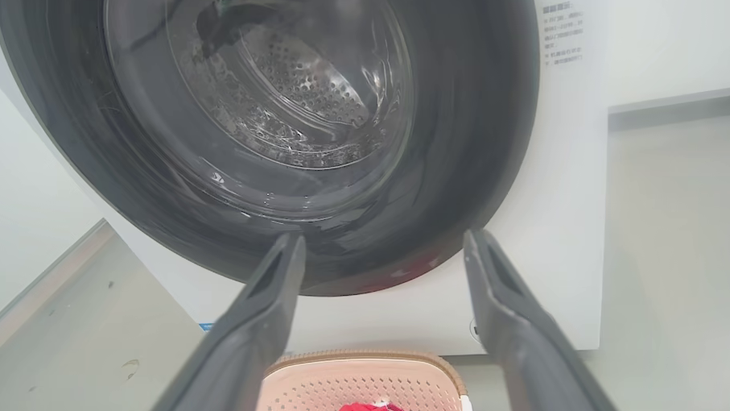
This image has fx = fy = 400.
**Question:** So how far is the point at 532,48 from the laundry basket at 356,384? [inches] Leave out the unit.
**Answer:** 17.2

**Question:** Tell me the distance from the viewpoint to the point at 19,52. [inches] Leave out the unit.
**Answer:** 13.2

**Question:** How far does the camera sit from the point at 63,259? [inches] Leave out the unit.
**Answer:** 43.9

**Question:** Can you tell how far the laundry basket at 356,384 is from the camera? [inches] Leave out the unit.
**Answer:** 20.2

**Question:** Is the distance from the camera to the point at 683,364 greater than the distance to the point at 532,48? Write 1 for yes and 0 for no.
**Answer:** 1

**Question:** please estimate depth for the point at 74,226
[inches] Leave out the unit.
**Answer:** 45.2

